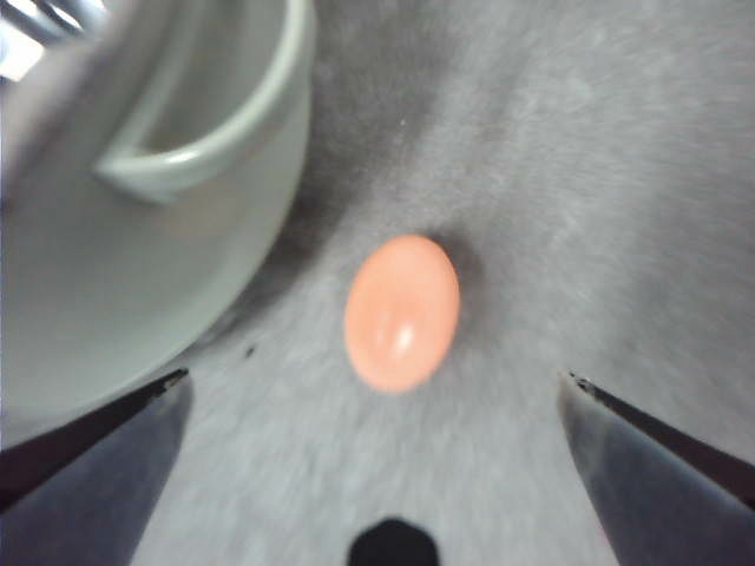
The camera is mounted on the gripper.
Imagine a barrier running down the left edge of the frame. Which would be nearer to it sideways, the pot handle or the egg at pixel (402,305)?
the pot handle
To find the pot handle in a copy of this photo flipped top-to-bottom, should you look on the left or right?
left
If the camera moved only as far as the pot handle is away, would it still fall short of the egg at pixel (402,305)?
yes
Suppose scene points in front of the lens get negative z values. Which object's z is the minimum of the two, the egg at pixel (402,305) or the pot handle?
the egg
